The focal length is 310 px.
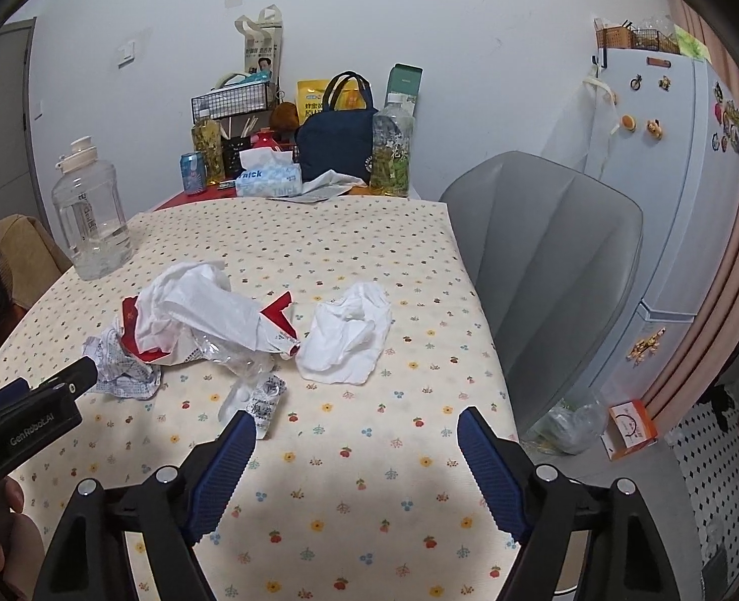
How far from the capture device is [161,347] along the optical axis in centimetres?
21.2

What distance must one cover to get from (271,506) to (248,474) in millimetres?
27

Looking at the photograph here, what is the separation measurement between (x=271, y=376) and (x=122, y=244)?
396 millimetres

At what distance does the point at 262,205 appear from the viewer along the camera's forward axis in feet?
1.84

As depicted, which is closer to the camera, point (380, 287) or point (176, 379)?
point (176, 379)

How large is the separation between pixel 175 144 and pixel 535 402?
1.34m

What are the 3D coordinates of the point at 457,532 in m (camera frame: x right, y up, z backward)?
(0.054, -0.135, -0.140)

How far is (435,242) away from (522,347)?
31.3 cm

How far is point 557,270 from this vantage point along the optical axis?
0.52 meters

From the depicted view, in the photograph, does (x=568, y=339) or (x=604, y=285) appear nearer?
(x=604, y=285)

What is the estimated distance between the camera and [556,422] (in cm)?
82.8

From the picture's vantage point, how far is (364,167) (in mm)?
679

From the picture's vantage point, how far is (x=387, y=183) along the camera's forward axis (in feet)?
2.07

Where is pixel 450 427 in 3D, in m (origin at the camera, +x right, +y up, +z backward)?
(0.060, -0.090, -0.205)

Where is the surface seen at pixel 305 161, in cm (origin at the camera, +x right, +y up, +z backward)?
(-14.7, 33.2, -67.4)

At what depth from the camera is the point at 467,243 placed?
2.208ft

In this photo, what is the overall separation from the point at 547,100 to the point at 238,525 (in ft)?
4.34

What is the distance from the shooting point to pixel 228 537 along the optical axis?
0.414ft

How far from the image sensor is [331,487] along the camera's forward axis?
163 mm

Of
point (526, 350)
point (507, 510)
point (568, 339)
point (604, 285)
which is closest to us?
point (507, 510)

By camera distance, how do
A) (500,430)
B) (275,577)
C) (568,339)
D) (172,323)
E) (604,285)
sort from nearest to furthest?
(275,577), (500,430), (172,323), (604,285), (568,339)

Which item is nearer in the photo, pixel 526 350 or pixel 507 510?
pixel 507 510

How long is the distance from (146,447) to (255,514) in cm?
10.0
